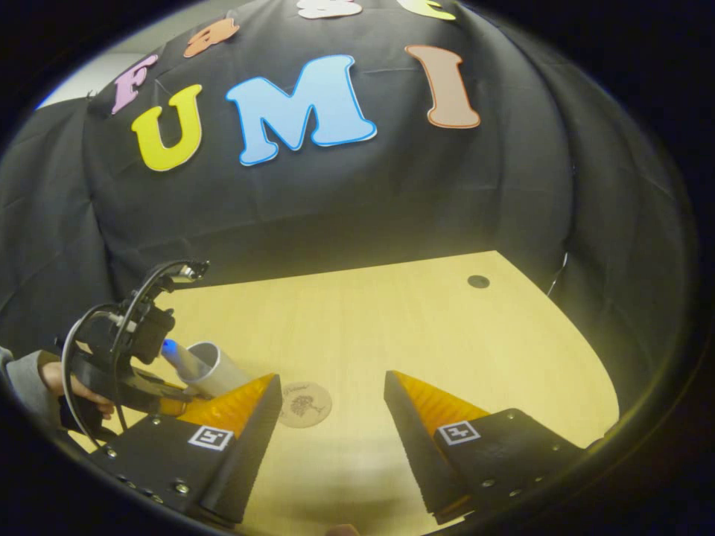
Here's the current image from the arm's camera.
sensor-to-spot at (314, 121) distance:
46 cm
sensor-to-spot at (328, 243) distance:
62 cm
sensor-to-spot at (201, 219) distance:
58 cm
